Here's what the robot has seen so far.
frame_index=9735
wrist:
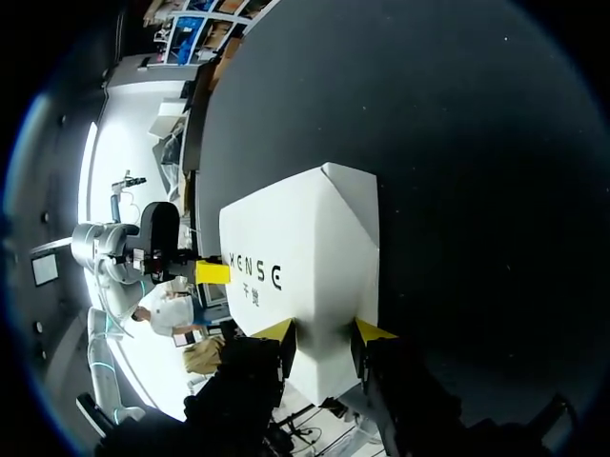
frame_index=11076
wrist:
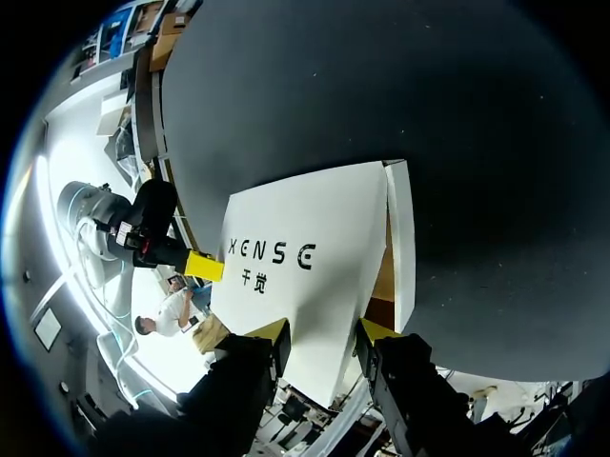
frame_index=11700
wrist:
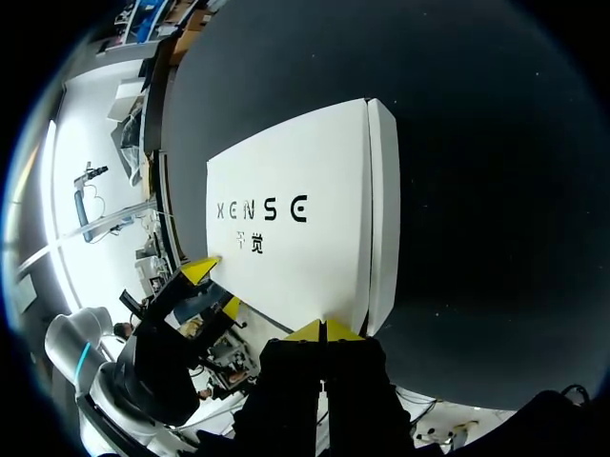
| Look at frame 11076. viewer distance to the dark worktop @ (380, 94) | 11.2 centimeters |
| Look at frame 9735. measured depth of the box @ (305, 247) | 10.0 centimeters |
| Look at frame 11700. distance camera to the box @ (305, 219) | 10.7 centimeters |
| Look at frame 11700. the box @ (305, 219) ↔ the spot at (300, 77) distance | 14.4 centimeters |
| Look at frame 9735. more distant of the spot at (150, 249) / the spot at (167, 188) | The spot at (167, 188) |
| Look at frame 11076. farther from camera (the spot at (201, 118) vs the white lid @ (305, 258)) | The spot at (201, 118) |
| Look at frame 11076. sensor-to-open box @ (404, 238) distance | 12.8 centimeters |
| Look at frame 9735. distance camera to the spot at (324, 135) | 14.1 centimeters |
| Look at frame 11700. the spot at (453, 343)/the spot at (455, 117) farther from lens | The spot at (453, 343) |
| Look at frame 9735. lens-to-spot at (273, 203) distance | 12.5 centimeters |
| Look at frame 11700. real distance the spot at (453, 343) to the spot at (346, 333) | 10.7 centimeters |
